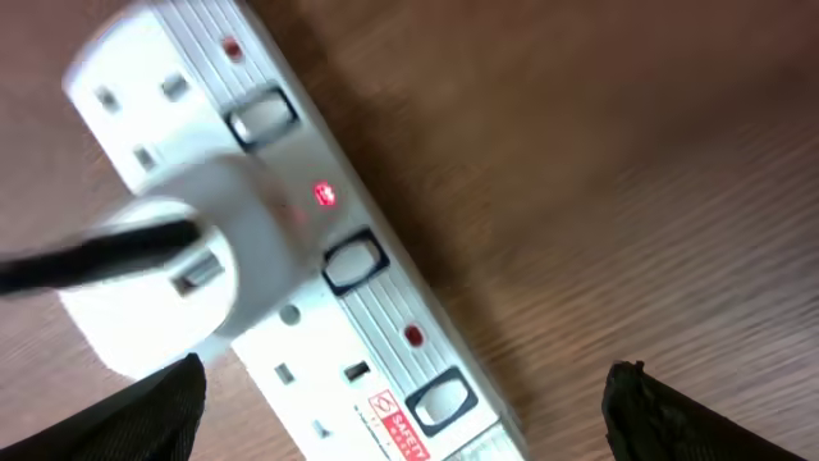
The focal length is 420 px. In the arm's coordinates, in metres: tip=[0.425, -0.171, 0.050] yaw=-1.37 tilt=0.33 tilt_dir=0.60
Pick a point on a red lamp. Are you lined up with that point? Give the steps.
Red lamp: at (324, 194)
Where the gripper would land: (422, 322)
Error right in the picture ≈ -0.031 m
Error up in the picture ≈ 0.041 m
Picture right, in the arm's axes = (cos(yaw), sin(yaw)) = (cos(-1.37), sin(-1.37)) = (0.199, -0.980)
Picture up, in the arm's axes = (-sin(yaw), cos(yaw)) = (0.980, 0.199)
Move = error right · picture right + error up · picture up = -0.031 · (0.199, -0.980) + 0.041 · (0.980, 0.199) = (0.034, 0.039) m
New position = tip + move = (0.425, -0.171) + (0.034, 0.039) = (0.459, -0.132) m
Length of the move = √(0.034² + 0.039²) = 0.052 m
Lined up (within 0.02 m)? 0.052 ≥ 0.02, so no
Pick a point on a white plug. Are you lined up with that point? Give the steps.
White plug: at (192, 288)
Where the gripper would land: (422, 322)
Error right in the picture ≈ -0.053 m
Error up in the picture ≈ 0.018 m
Picture right, in the arm's axes = (cos(yaw), sin(yaw)) = (cos(-1.37), sin(-1.37)) = (0.199, -0.980)
Picture up, in the arm's axes = (-sin(yaw), cos(yaw)) = (0.980, 0.199)
Move = error right · picture right + error up · picture up = -0.053 · (0.199, -0.980) + 0.018 · (0.980, 0.199) = (0.007, 0.056) m
New position = tip + move = (0.425, -0.171) + (0.007, 0.056) = (0.432, -0.115) m
Length of the move = √(0.007² + 0.056²) = 0.056 m
Lined up (within 0.02 m)? 0.056 ≥ 0.02, so no
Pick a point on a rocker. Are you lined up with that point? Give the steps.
Rocker: at (352, 260)
Where the gripper would land: (422, 322)
Error right in the picture ≈ -0.022 m
Error up in the picture ≈ 0.020 m
Picture right, in the arm's axes = (cos(yaw), sin(yaw)) = (cos(-1.37), sin(-1.37)) = (0.199, -0.980)
Picture up, in the arm's axes = (-sin(yaw), cos(yaw)) = (0.980, 0.199)
Move = error right · picture right + error up · picture up = -0.022 · (0.199, -0.980) + 0.020 · (0.980, 0.199) = (0.015, 0.026) m
New position = tip + move = (0.425, -0.171) + (0.015, 0.026) = (0.440, -0.145) m
Length of the move = √(0.015² + 0.026²) = 0.030 m
Lined up (within 0.02 m)? 0.030 ≥ 0.02, so no
